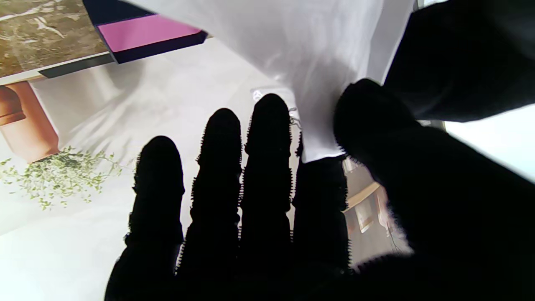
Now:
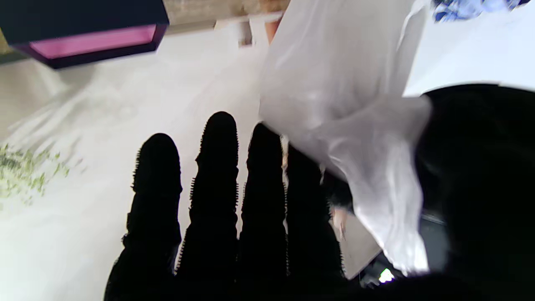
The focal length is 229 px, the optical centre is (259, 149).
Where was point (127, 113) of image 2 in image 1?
[170, 113]
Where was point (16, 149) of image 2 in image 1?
[77, 150]
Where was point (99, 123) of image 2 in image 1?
[147, 124]
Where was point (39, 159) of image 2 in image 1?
[96, 160]
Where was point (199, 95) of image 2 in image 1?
[236, 93]
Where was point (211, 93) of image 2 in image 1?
[246, 90]
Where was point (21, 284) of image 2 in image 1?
[82, 278]
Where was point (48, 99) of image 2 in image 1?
[103, 104]
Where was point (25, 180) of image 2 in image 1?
[85, 179]
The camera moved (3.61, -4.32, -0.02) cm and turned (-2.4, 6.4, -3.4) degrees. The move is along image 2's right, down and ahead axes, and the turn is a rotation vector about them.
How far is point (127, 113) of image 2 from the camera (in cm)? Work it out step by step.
In image 1: (170, 113)
Lens distortion: small
Without the rotation = (170, 113) rotated by (2.4, -6.4, 3.4) degrees = (141, 95)
Shift in y = 95 - 113 = -18 px
Pixels from centre = 95 - 149 = -54 px
Depth = (focal length × move down - pixels from centre × move ahead) / shift = (229 × (-4.32) - (-54) × (-0.02)) / (-18) = (-989.28 - 1.08) / (-18) = -990.36 / (-18) = 55.0 cm
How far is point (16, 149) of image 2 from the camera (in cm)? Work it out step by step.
In image 1: (77, 150)
Lens distortion: too large to triangulate
Estimated depth ≈ 45.3 cm
